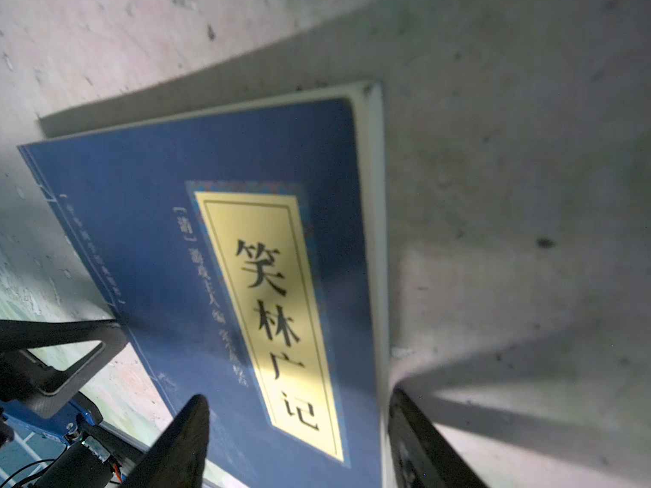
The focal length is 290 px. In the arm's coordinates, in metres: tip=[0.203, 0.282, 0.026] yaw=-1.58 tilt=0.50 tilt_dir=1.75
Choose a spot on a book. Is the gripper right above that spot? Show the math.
Book: at (219, 210)
Going straight down, the gripper lands at: (292, 405)
Error right in the picture ≈ -0.022 m
Error up in the picture ≈ 0.061 m
Picture right, in the arm's axes = (cos(yaw), sin(yaw)) = (cos(-1.58), sin(-1.58)) = (-0.009, -1.000)
Picture up, in the arm's axes = (-sin(yaw), cos(yaw)) = (1.000, -0.009)
Move = error right · picture right + error up · picture up = -0.022 · (-0.009, -1.000) + 0.061 · (1.000, -0.009) = (0.061, 0.021) m
New position = tip + move = (0.203, 0.282) + (0.061, 0.021) = (0.264, 0.303) m
Distance to move = √(0.061² + 0.021²) = 0.065 m
Lined up (within 0.02 m)? 0.065 ≥ 0.02, so no
